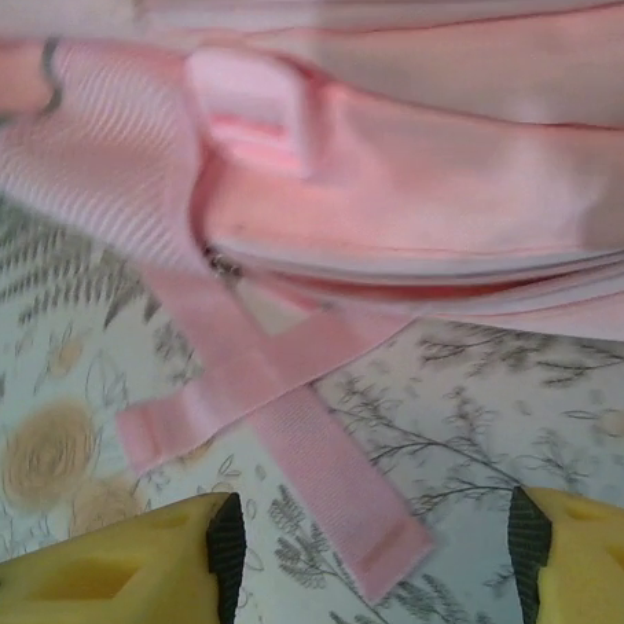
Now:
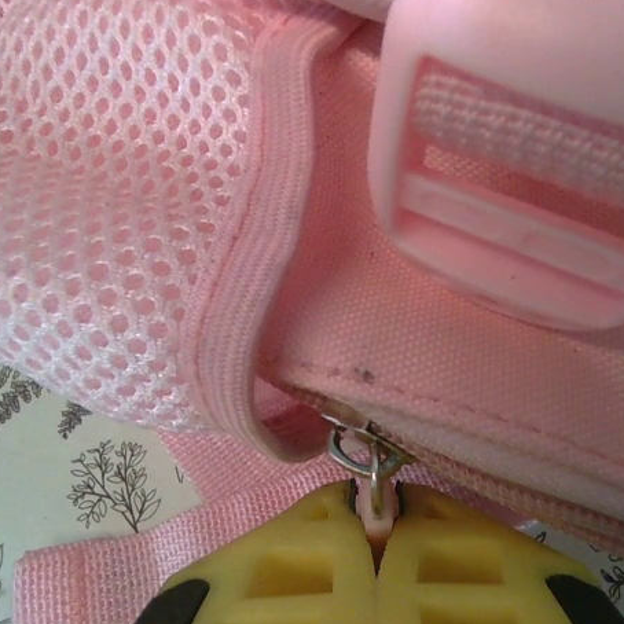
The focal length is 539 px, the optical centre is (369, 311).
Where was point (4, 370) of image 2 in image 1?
[108, 291]
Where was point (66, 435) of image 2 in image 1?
[148, 320]
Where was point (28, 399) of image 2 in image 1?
[124, 305]
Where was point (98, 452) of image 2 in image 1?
[166, 327]
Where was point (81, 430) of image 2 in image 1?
[156, 317]
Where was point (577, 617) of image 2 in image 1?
on the gripper
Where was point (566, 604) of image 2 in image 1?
on the gripper
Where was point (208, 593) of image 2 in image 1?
on the gripper
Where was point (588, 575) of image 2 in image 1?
on the gripper
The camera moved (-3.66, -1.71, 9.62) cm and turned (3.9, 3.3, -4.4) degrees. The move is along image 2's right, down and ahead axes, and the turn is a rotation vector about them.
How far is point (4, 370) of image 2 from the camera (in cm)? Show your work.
In image 1: (108, 291)
Lens distortion: small
With the camera's turn undone = (108, 291) rotated by (-3.9, -3.3, 4.4) degrees = (70, 306)
Shift in x = 70 - 4 = 66 px
Pixels from centre = 70 - 369 = -299 px
Depth = (focal length × move right - pixels from centre × move ahead) / shift = (539 × (-3.66) - (-299) × 9.62) / 66 = (-1972.74 - (-2876.38)) / 66 = 903.64 / 66 = 13.7 cm
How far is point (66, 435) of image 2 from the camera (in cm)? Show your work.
In image 1: (148, 320)
Lens distortion: small
With the camera's turn undone = (148, 320) rotated by (-3.9, -3.3, 4.4) degrees = (109, 339)
Shift in y = 339 - 435 = -96 px
Pixels from centre = 339 - 311 = 28 px
Depth = (focal length × move down - pixels from centre × move ahead) / shift = (539 × (-1.71) - 28 × 9.62) / (-96) = (-921.69 - 269.36) / (-96) = -1191.05 / (-96) = 12.4 cm
